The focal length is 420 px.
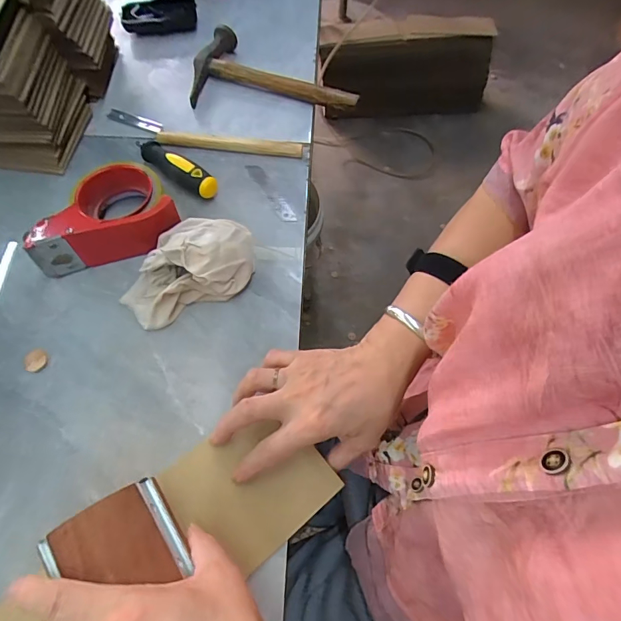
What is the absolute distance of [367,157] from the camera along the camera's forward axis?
162.7 centimetres

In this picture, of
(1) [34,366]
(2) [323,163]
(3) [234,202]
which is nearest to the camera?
(1) [34,366]

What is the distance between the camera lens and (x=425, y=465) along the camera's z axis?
0.25 metres

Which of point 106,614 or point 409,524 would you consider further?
point 409,524

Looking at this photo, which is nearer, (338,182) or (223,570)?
(223,570)

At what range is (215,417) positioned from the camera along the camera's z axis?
0.39m

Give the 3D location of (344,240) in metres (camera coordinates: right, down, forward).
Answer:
(0.114, -0.234, 1.391)

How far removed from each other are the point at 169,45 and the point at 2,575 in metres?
0.68

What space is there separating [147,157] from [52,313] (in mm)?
217

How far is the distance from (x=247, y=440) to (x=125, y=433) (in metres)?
0.11

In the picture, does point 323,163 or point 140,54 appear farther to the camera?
point 323,163

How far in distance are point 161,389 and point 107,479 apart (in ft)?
0.29

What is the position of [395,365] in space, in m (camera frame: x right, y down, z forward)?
(0.069, 0.045, 0.339)

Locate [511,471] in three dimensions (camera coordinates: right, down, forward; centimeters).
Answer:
(9.4, 7.5, 19.6)

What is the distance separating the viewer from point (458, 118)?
1.72 metres

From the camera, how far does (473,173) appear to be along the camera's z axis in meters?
1.46

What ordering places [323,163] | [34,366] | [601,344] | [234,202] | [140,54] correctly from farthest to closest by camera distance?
[323,163], [140,54], [234,202], [34,366], [601,344]

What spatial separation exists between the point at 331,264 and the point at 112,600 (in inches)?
45.33

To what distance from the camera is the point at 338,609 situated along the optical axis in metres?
0.43

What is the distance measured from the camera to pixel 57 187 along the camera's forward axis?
0.50 metres

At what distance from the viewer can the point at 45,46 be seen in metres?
0.47

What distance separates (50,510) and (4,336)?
0.18 metres

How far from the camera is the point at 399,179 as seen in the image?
1.55 m
